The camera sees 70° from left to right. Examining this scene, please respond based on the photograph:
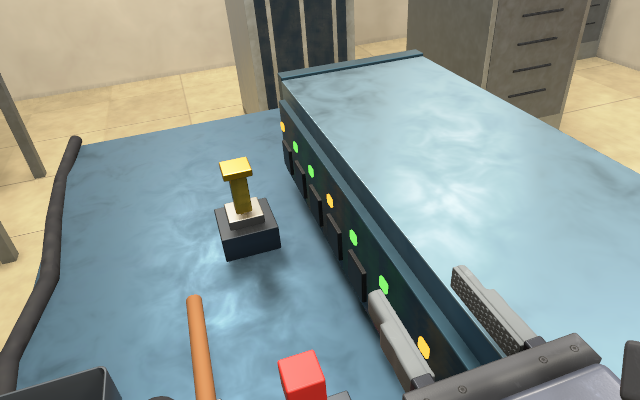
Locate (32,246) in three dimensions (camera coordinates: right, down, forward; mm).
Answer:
(-1409, 228, 2237)

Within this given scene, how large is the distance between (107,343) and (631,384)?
23.45 inches

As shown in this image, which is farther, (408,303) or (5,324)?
(5,324)

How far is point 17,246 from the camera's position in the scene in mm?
2245

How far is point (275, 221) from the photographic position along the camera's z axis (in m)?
0.724

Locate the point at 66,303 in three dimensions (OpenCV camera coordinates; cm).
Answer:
(-37.0, 15.1, 66.7)

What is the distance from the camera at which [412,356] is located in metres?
0.272

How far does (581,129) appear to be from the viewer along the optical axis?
2.868 m

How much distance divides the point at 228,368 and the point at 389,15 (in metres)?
4.646

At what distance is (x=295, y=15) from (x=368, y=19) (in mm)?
2396

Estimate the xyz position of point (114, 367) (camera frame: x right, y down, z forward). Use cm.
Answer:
(-25.6, 20.9, 56.9)

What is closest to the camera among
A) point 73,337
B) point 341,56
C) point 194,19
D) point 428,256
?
point 428,256

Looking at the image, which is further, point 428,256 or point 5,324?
point 5,324

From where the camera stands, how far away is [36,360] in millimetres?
586

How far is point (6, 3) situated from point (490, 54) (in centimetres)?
365.5

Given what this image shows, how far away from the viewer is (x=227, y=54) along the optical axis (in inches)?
170.32

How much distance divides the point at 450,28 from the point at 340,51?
62.4 centimetres

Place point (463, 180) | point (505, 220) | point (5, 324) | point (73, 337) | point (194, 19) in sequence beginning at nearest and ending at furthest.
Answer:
point (505, 220)
point (463, 180)
point (73, 337)
point (5, 324)
point (194, 19)

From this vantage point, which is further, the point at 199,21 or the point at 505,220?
the point at 199,21

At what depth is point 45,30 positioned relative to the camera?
376.4cm

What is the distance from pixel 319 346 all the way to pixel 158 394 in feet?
0.648

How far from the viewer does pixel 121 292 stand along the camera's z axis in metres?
0.678

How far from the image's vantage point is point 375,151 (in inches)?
22.49
